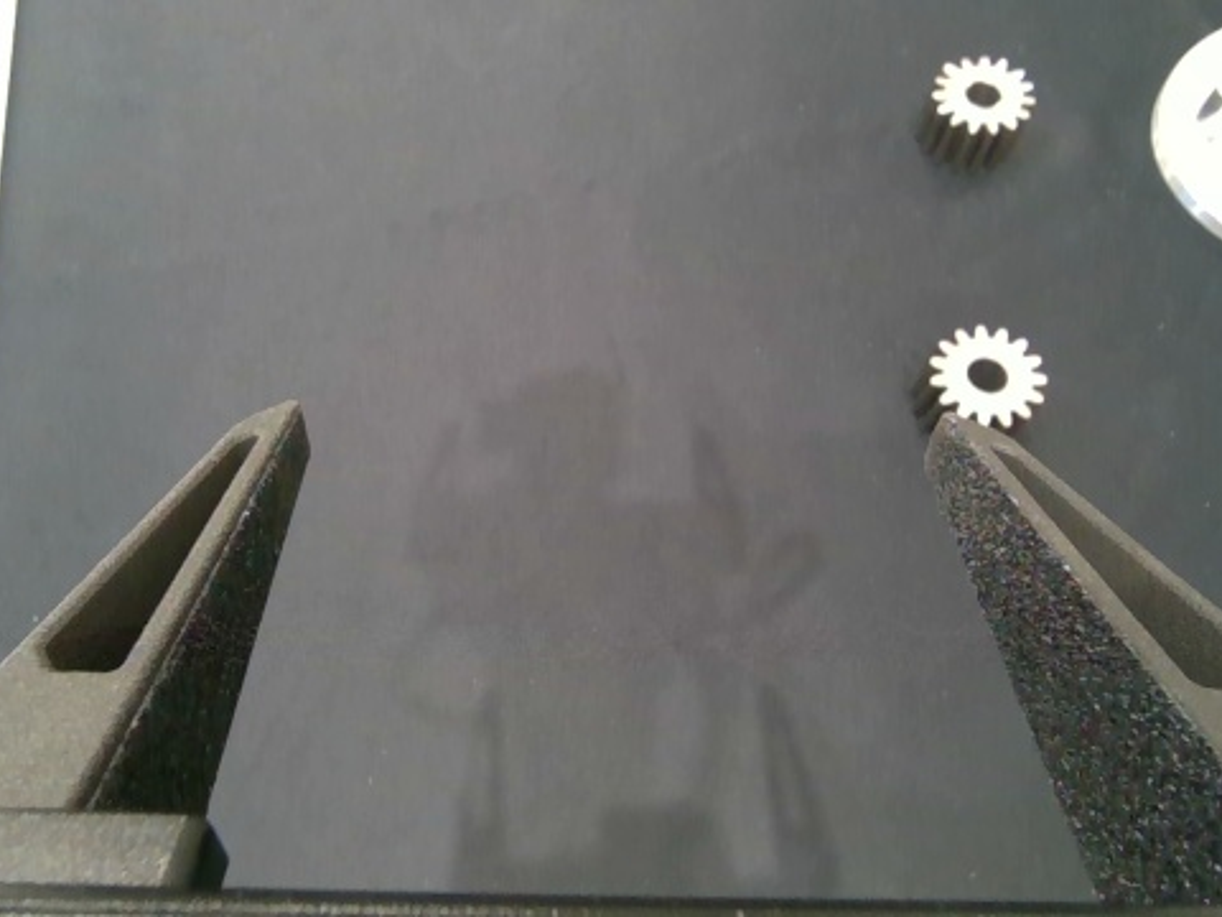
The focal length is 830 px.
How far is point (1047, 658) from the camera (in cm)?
9.5
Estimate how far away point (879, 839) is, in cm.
28.3
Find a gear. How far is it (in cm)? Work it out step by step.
Location: (976, 113)
Edge pixels: (958, 163), (997, 60)
Span in the image = √((997 - 958)² + (163 - 60)²) = 110 px
Real span ≈ 4.6 cm
Depth = focal length · real span / span in the image = 830 · 4.6 / 110 = 34.7 cm
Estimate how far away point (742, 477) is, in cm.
33.2
